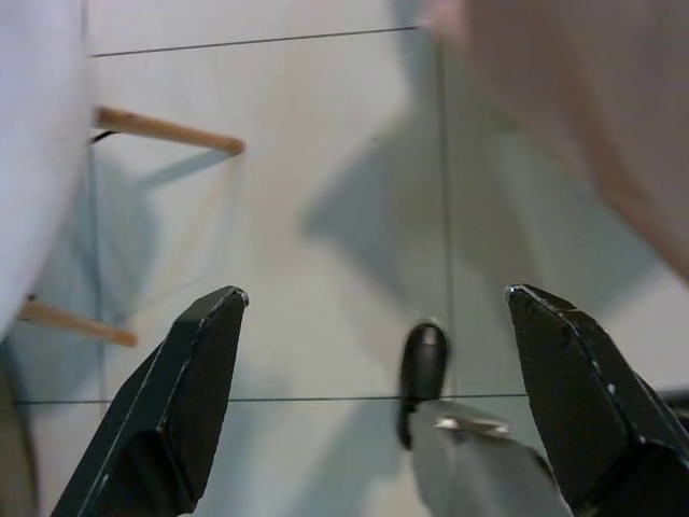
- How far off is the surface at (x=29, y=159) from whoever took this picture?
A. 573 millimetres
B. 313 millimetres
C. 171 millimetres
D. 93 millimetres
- B
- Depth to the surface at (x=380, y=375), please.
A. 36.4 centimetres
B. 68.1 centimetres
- B
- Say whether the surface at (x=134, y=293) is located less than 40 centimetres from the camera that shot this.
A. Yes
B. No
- B
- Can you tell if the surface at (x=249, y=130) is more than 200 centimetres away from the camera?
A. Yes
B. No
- B
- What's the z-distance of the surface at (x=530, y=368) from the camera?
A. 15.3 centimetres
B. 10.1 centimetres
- B
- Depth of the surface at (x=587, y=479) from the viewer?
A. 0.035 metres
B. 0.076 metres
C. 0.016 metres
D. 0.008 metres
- B
